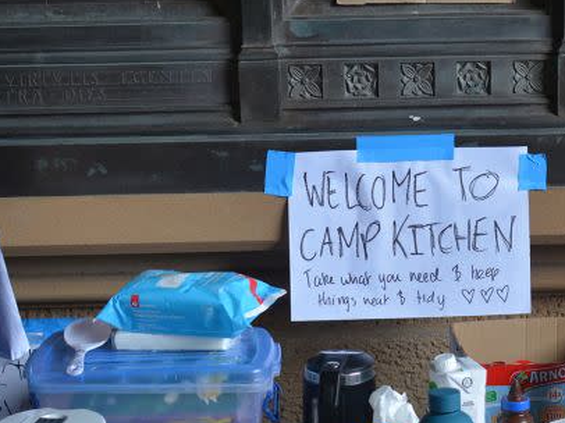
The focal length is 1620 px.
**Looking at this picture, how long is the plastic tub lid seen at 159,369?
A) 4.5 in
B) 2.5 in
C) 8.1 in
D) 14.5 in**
D

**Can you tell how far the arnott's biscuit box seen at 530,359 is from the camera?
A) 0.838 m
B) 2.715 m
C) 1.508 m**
B

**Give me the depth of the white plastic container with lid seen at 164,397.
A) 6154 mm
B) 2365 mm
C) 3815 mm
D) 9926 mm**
B

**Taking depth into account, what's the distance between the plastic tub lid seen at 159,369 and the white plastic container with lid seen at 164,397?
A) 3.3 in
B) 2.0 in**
B

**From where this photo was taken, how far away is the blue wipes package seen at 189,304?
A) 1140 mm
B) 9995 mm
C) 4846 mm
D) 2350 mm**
D

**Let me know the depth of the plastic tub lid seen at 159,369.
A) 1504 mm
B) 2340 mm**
B

